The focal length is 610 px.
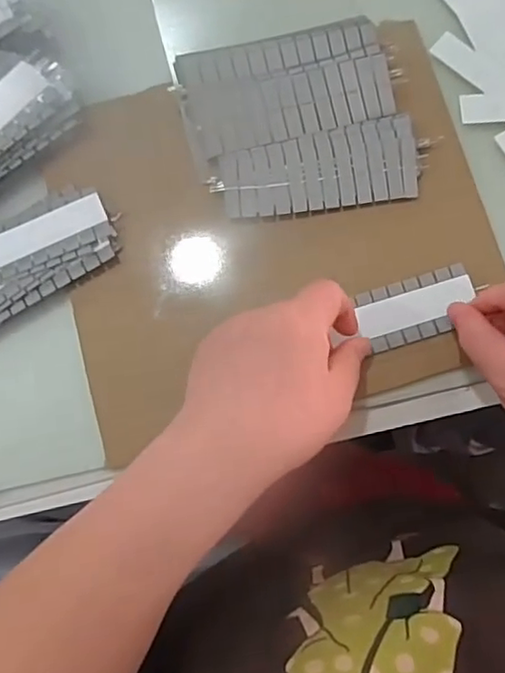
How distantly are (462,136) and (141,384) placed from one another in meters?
0.265

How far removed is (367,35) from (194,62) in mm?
113

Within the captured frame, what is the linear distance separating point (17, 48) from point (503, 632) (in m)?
0.432

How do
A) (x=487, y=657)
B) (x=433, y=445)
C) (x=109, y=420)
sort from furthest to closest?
(x=433, y=445) → (x=109, y=420) → (x=487, y=657)

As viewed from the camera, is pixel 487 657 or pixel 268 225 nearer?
pixel 487 657

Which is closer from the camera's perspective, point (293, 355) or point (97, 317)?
point (293, 355)

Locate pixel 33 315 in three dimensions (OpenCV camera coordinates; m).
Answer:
(-0.138, -0.015, 0.396)

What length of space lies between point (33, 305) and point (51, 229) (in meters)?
0.049

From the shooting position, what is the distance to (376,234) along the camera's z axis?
1.270 feet

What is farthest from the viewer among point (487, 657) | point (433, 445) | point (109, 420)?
point (433, 445)

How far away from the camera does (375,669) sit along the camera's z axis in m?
0.277

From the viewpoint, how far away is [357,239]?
387 mm

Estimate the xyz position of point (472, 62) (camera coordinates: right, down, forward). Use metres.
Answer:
(0.152, -0.189, 0.396)

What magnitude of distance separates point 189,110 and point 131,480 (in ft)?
0.771

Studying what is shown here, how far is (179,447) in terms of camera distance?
28.9 centimetres

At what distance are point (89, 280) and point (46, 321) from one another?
0.121 feet

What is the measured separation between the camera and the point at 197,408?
0.297m

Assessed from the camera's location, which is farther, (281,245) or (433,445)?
(433,445)

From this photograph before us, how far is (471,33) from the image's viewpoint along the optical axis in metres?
0.398

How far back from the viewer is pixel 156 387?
0.381 m

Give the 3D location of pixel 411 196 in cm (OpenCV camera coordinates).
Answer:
(10.4, -9.2, 38.4)

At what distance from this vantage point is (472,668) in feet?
0.890

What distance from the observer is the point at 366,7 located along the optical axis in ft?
1.347
